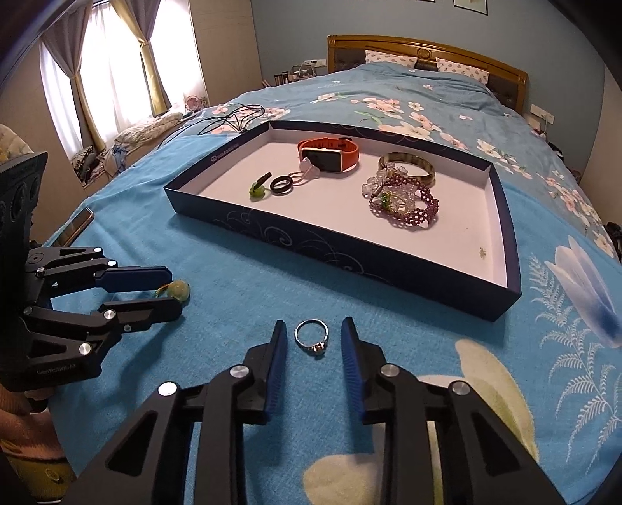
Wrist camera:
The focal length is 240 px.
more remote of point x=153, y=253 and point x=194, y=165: Point x=194, y=165
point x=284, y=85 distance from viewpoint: 1093 mm
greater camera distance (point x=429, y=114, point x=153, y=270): Point x=429, y=114
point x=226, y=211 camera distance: 169 mm
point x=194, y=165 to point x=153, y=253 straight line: 106 mm
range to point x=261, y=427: 97 mm
